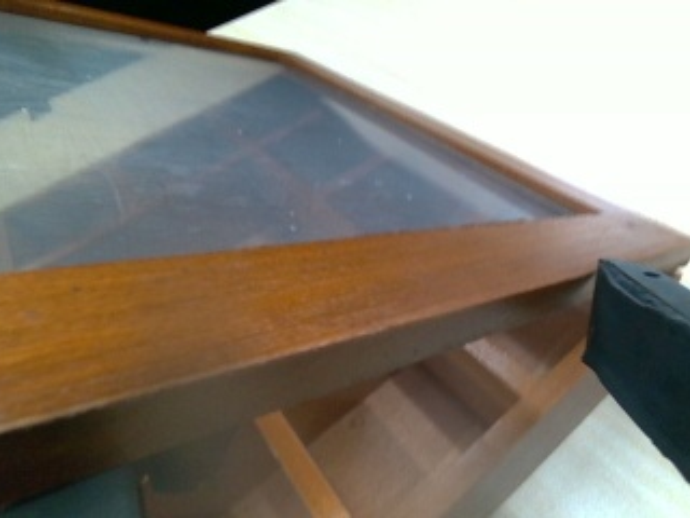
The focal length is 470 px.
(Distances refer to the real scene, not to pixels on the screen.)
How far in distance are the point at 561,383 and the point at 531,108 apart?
0.24m

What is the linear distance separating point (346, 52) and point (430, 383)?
1.155 feet

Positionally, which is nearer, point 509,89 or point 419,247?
point 419,247

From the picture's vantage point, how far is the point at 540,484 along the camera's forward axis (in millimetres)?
162

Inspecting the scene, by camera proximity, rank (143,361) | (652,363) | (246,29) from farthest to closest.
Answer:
(246,29)
(652,363)
(143,361)

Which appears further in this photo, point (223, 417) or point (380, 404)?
point (380, 404)

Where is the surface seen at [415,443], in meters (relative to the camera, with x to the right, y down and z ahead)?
(0.027, 0.070, 0.177)

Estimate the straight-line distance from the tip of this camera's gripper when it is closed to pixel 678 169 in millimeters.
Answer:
226

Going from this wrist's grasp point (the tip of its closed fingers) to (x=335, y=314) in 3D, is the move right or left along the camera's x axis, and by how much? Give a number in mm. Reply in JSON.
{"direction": "left", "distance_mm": 20}

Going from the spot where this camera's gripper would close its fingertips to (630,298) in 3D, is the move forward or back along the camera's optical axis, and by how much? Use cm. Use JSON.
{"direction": "back", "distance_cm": 3.1}

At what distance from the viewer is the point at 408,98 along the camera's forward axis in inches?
14.25

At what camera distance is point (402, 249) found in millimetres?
90

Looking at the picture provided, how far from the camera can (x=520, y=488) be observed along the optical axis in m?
0.16

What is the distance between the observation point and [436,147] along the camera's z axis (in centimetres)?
22.5

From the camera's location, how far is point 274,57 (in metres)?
0.33

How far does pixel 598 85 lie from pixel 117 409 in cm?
36.7

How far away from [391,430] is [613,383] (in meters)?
0.11

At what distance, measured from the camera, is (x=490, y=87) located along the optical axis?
347 mm

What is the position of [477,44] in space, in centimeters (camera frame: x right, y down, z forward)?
(11.6, -18.7, 39.7)

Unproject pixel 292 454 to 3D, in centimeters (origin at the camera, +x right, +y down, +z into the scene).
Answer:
(-1.5, 5.7, 13.8)

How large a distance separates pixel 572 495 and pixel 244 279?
0.15 meters

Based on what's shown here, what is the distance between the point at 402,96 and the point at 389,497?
293mm

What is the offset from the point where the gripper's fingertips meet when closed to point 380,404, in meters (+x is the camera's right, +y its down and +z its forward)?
(-0.004, 0.053, 0.079)

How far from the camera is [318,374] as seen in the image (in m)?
0.07

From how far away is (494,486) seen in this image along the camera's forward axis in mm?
135

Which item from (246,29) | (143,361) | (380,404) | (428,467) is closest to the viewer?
(143,361)

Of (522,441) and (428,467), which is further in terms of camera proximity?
(428,467)
